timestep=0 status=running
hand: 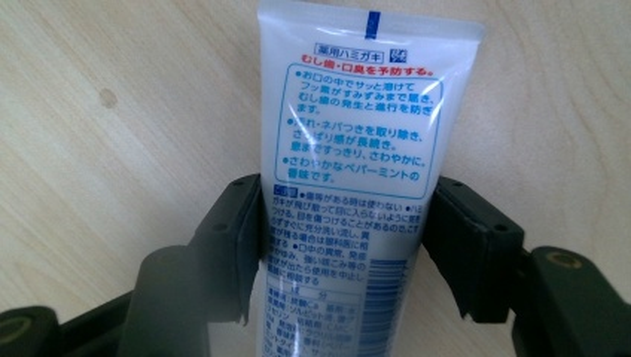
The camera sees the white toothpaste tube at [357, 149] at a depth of 74 millimetres.
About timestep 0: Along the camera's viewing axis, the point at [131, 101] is 106 millimetres out.
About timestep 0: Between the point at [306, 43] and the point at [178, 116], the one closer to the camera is the point at [306, 43].
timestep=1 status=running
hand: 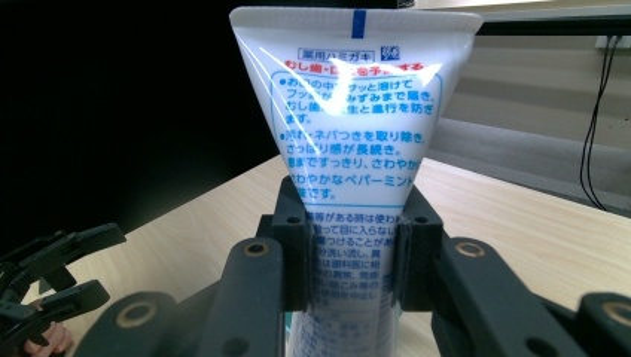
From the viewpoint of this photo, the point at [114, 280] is 406 millimetres away.
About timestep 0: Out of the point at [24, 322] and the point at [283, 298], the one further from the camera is the point at [283, 298].
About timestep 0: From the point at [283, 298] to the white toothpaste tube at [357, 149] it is 40 millimetres.
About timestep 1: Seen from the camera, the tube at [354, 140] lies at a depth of 79 millimetres.
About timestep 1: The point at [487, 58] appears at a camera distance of 1280 millimetres.
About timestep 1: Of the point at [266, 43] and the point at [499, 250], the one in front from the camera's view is the point at [266, 43].
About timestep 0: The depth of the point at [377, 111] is 73 millimetres.
